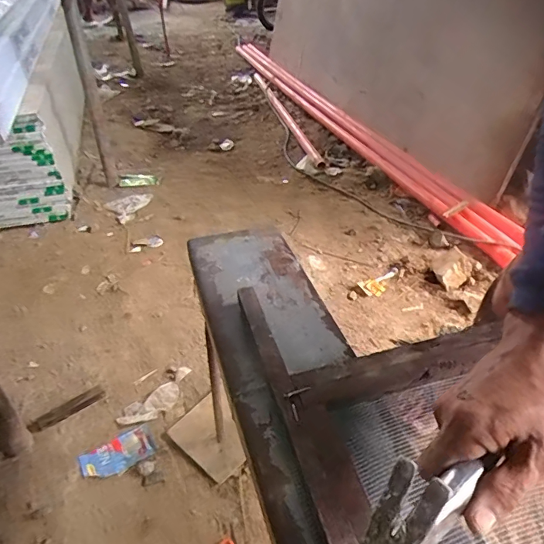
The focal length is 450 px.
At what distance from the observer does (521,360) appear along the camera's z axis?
0.332m

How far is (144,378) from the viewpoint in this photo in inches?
39.68

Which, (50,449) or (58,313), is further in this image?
(58,313)

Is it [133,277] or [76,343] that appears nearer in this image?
[76,343]

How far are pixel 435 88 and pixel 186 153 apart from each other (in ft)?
3.564

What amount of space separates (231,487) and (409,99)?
145.7 cm

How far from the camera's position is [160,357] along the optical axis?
1054 millimetres

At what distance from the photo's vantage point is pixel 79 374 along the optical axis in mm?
1024

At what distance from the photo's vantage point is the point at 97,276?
1304 millimetres

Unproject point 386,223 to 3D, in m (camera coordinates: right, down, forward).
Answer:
(0.379, -0.161, 1.505)

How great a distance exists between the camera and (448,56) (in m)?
1.595

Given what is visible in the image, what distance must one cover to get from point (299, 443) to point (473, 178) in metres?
1.251

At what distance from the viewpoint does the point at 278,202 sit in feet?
5.455

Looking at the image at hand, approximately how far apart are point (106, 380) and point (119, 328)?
0.531ft

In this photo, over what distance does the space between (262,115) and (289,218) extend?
105.9 cm

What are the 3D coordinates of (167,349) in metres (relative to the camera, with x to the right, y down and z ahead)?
(-0.247, 0.185, 1.076)

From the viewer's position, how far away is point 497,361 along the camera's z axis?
340 millimetres

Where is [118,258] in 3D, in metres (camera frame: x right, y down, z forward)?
(-0.474, -0.043, 1.401)

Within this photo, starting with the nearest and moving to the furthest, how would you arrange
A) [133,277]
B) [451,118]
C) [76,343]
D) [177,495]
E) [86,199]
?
[177,495] → [76,343] → [133,277] → [451,118] → [86,199]

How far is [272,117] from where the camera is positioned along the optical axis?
93.72 inches

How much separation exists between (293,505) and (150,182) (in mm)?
1614

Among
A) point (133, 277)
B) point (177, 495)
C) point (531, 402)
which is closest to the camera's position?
point (531, 402)

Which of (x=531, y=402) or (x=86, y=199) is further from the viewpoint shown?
(x=86, y=199)
